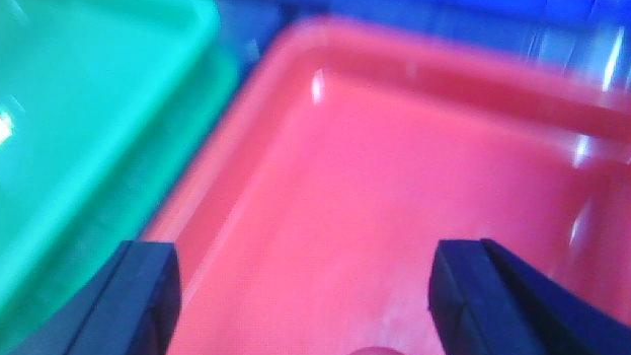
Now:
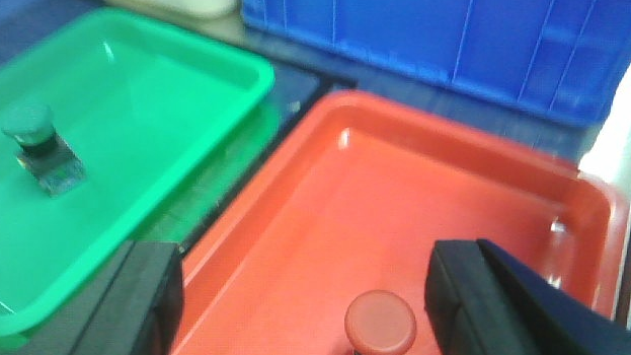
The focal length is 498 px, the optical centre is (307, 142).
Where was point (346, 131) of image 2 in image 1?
[321, 76]
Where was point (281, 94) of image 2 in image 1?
[231, 37]
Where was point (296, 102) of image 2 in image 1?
[252, 45]
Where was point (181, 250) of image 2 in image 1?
hidden
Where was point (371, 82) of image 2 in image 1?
[349, 3]
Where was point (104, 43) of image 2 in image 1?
out of view
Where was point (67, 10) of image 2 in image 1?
out of view
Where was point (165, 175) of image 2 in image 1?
[78, 174]
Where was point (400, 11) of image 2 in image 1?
out of view
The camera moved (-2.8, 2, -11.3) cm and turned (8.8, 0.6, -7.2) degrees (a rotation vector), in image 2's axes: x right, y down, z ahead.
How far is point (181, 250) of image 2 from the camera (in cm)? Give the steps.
Same point in image 1: hidden, so can't triangulate
Depth by eye ≈ 39.4 cm
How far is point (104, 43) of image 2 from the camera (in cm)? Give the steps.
Same point in image 1: out of view, so can't triangulate
Depth by eye ≈ 59.3 cm
